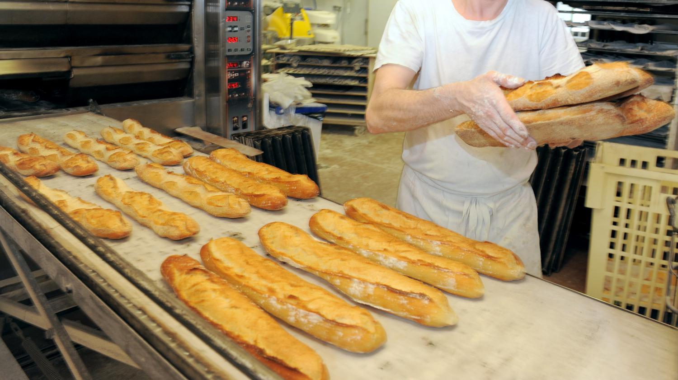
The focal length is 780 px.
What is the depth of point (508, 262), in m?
1.776
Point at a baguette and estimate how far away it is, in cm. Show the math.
Location: (582, 121)
Opposite edges: (458, 135), (674, 111)
Size in pixels = √((674 - 458)² + (135 - 111)²) = 217 px
Physical size ≈ 47.8 cm
Distance = focal length × physical size / size in pixels = 780 × 47.8 / 217 = 171.8 cm
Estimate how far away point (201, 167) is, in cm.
228.9
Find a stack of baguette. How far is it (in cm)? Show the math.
Location: (580, 106)
Opposite edges: (456, 127), (668, 104)
Size in pixels = √((668 - 456)² + (127 - 104)²) = 213 px
Physical size ≈ 46.6 cm
Distance = focal length × physical size / size in pixels = 780 × 46.6 / 213 = 170.6 cm
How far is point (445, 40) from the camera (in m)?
2.210
